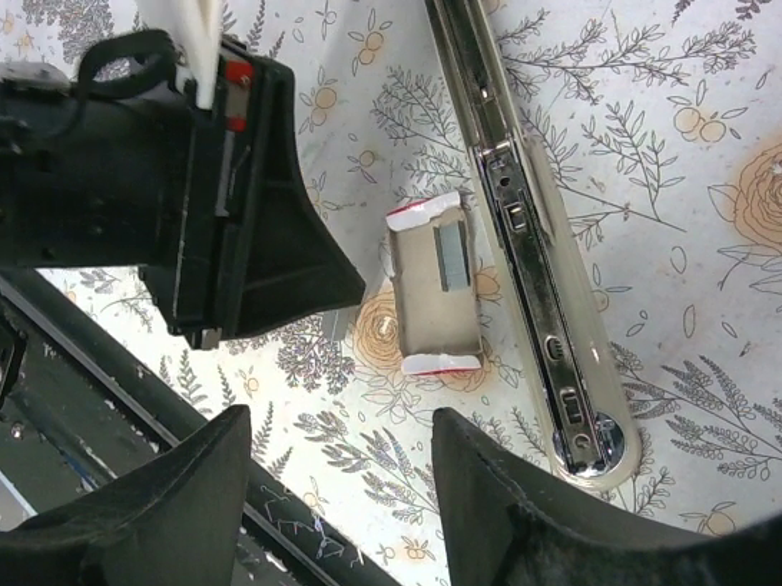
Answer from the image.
how much left or right till im lined up with the cloth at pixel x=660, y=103
Answer in a sentence.
Answer: Taken left-right from the claw, the cloth is located 12.7 cm right.
Question for the scene: gripper goes 30 cm ahead in its facing direction — is the cloth still beyond it?
Answer: Nope.
